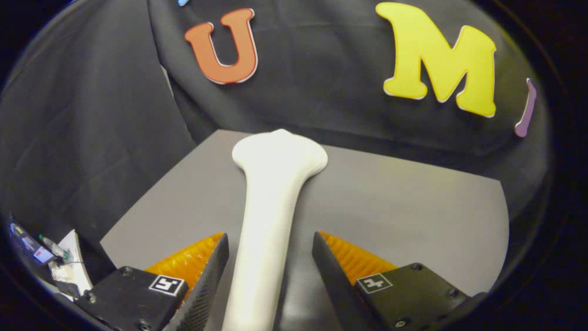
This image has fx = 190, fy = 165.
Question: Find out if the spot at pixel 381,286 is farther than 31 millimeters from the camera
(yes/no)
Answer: Yes.

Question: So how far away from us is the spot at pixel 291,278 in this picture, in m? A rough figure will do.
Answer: Its depth is about 0.13 meters.

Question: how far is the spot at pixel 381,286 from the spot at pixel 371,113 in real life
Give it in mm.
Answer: It's about 493 millimeters.

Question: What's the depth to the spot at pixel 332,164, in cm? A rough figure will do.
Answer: I'd estimate 24 centimeters.

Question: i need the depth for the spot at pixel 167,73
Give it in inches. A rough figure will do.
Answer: That's 22 inches.

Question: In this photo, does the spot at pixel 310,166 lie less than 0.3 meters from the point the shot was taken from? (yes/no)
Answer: Yes.

